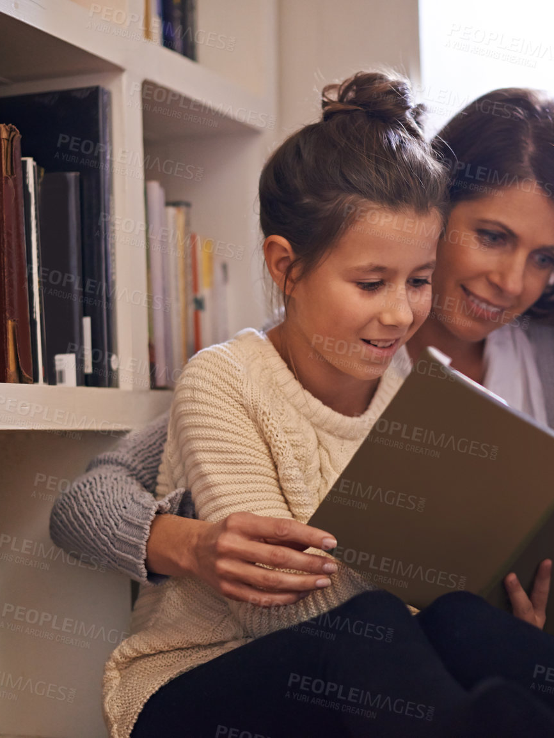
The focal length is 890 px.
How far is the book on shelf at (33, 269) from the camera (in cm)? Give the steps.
Edge pixels: (31, 158), (41, 383)
Physical span: about 28.4 cm
Apparent span = sqrt((41 - 31)^2 + (383 - 158)^2) = 225 px
Distance from the camera = focal length * physical span / apparent span = 890 * 28.4 / 225 = 112.3 cm
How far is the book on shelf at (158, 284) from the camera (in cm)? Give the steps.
Edge pixels: (155, 181), (161, 388)
Physical span: about 31.4 cm
Apparent span = sqrt((161 - 155)^2 + (388 - 181)^2) = 207 px
Distance from the camera = focal length * physical span / apparent span = 890 * 31.4 / 207 = 135.0 cm
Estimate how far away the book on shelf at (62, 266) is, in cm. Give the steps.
Edge pixels: (59, 172), (63, 384)
Physical span: about 27.4 cm
Apparent span = sqrt((63 - 59)^2 + (384 - 172)^2) = 212 px
Distance from the camera = focal length * physical span / apparent span = 890 * 27.4 / 212 = 115.0 cm
